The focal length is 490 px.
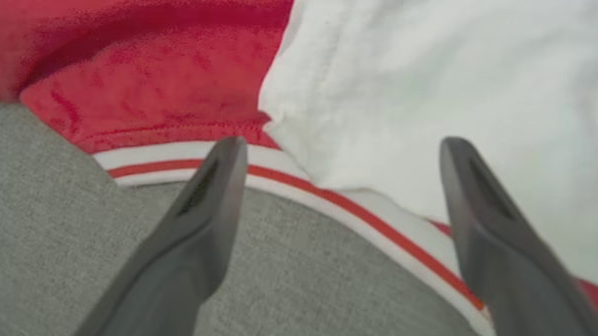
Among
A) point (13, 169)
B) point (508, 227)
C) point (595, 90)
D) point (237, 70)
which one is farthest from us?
point (13, 169)

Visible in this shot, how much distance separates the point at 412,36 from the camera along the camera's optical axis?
0.149 m

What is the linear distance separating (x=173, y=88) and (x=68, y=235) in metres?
0.063

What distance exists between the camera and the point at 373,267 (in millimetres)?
149

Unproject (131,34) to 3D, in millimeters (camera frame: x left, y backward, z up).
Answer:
(63, -184, 51)

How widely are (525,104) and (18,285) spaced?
0.597ft

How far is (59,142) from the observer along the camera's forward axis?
0.186 metres

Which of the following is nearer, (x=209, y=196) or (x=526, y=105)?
(x=209, y=196)

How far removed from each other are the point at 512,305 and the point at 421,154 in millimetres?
78

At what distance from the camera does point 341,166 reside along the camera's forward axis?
0.156 meters

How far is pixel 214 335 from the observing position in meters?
0.161

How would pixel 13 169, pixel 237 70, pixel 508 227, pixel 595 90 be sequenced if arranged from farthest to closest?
pixel 13 169 → pixel 237 70 → pixel 595 90 → pixel 508 227

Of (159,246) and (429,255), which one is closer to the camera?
(159,246)

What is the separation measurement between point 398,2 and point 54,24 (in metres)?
0.127

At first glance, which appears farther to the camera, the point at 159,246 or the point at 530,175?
the point at 530,175

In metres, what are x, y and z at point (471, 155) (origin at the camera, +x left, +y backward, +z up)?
(-0.035, -0.096, 0.003)

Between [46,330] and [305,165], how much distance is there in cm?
10.5

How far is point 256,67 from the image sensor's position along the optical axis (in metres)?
0.167

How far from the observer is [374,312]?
0.146m

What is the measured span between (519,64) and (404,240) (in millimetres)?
64

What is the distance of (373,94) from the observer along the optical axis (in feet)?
0.500

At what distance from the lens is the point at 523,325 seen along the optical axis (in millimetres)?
70

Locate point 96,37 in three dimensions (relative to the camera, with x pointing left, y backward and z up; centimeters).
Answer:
(7.7, -18.5, 5.0)
